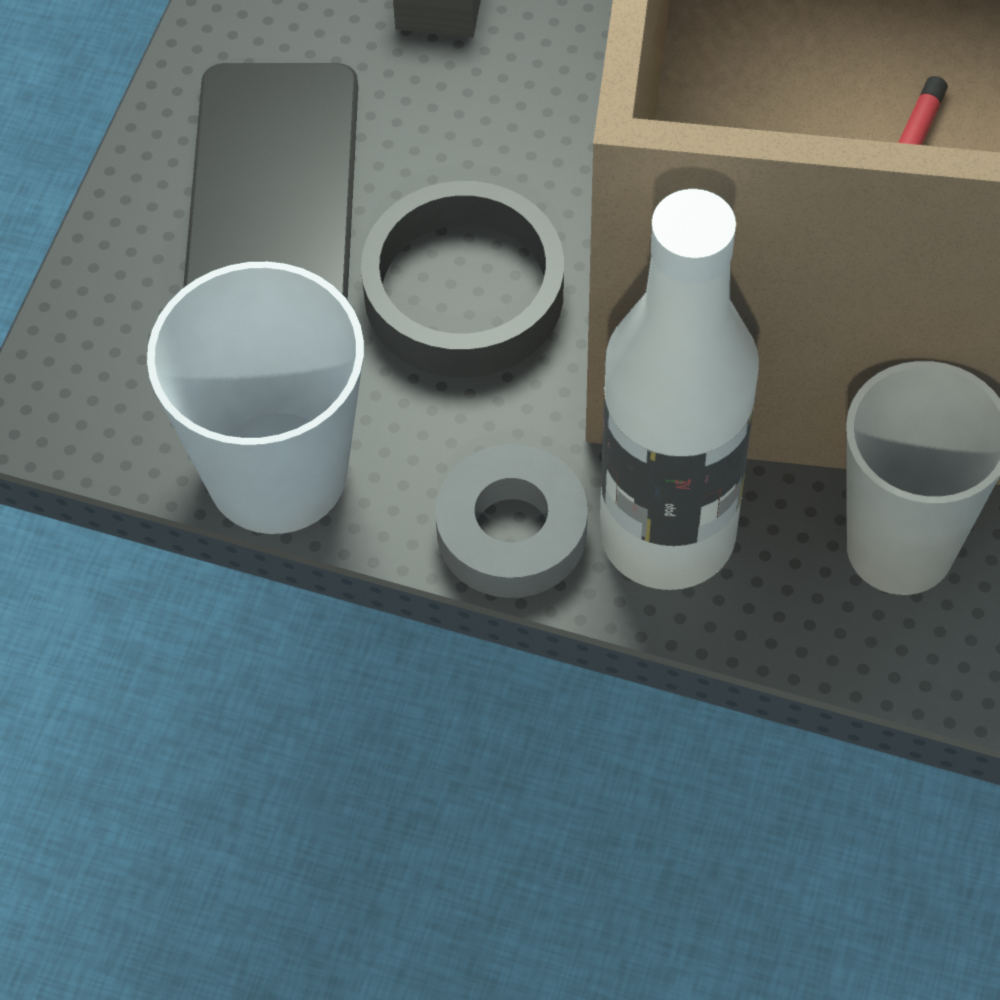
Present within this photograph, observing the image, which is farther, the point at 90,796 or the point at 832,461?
the point at 90,796

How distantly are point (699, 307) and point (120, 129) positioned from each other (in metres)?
0.40

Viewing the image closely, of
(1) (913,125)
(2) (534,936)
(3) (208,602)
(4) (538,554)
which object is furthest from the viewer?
(3) (208,602)

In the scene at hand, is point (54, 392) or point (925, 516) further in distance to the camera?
point (54, 392)

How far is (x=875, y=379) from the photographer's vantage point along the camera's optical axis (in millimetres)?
1071

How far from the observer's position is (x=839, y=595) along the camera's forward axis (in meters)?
1.13

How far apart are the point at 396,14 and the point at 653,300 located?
0.36 m

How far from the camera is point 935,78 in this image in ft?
4.11

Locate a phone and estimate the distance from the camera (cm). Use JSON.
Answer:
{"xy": [274, 169], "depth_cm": 123.9}

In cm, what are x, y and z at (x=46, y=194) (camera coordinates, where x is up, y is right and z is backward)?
(26.1, -38.7, -224.2)

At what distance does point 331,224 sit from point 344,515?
0.495 ft

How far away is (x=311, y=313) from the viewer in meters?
1.12

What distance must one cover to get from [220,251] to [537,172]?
0.510 feet

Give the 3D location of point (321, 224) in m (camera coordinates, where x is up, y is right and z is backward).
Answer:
(0.128, -0.083, -1.224)

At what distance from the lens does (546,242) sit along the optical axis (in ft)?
3.93

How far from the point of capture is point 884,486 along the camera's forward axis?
1047 mm

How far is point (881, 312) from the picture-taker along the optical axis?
3.460 feet

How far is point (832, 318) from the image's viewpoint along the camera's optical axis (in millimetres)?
1063
